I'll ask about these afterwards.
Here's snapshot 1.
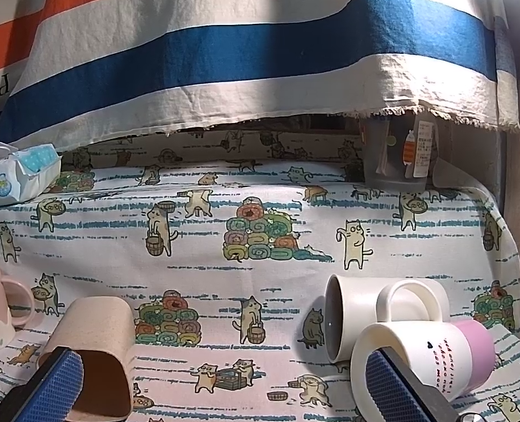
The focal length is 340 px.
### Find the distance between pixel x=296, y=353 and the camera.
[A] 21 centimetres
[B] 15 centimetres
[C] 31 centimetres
C

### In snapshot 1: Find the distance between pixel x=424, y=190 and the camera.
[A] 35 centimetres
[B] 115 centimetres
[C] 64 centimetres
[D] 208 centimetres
A

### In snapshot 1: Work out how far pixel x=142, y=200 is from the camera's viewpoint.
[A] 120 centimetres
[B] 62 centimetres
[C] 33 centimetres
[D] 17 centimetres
C

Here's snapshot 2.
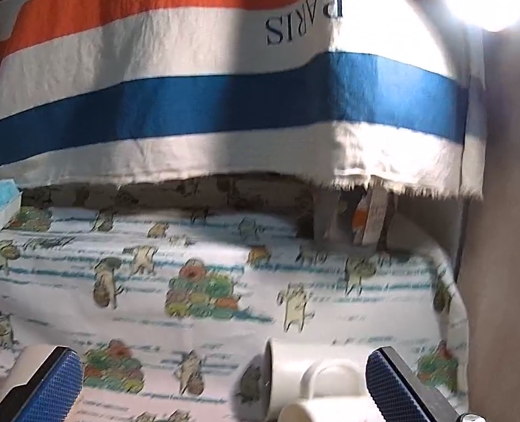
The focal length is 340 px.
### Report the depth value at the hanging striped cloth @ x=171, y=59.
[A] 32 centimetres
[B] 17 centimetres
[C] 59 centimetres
A

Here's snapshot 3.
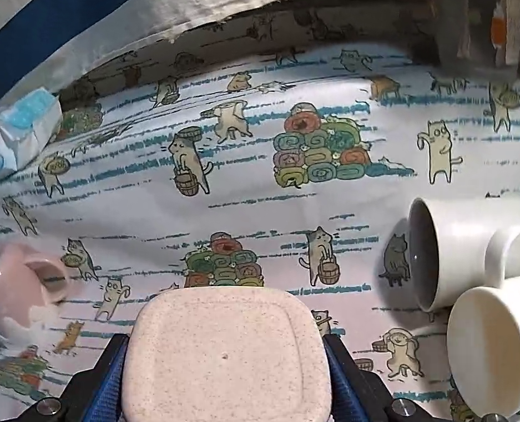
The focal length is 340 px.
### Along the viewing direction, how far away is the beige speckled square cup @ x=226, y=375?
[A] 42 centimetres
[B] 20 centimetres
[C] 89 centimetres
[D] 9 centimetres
D

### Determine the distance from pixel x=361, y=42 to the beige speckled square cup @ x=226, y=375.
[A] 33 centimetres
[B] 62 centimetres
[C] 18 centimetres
A

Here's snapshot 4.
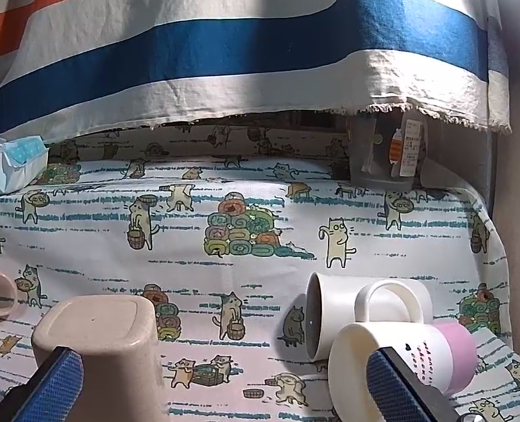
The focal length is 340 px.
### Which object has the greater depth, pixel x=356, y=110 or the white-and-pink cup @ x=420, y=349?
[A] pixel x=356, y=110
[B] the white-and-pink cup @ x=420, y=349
A

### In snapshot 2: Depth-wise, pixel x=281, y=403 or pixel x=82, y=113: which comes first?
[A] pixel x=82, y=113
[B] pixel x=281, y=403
B

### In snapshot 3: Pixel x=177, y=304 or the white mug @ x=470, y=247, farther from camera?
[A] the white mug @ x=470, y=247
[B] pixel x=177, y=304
A

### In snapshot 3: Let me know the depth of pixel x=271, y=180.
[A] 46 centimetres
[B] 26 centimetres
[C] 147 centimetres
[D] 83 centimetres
B

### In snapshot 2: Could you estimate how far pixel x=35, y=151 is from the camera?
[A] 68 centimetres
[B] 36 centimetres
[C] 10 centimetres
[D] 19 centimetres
B

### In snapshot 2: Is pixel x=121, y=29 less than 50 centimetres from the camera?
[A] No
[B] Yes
B

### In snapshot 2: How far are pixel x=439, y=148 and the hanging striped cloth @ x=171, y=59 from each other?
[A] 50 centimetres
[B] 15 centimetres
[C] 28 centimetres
C

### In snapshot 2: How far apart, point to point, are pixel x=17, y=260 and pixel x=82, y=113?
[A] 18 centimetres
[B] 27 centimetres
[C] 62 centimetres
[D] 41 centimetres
A

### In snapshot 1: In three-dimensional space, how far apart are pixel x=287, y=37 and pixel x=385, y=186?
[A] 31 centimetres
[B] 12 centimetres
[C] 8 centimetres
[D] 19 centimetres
D

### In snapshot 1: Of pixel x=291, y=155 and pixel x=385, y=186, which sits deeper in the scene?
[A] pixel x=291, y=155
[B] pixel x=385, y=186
A

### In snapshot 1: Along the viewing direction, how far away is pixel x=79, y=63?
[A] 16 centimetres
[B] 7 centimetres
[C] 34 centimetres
C

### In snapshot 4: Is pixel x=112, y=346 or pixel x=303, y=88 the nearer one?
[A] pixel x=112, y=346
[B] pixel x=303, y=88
A

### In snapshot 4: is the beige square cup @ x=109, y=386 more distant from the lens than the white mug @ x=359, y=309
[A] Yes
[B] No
B

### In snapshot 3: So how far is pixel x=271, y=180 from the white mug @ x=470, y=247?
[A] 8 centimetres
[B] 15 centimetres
B

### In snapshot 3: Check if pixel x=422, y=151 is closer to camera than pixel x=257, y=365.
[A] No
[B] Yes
A

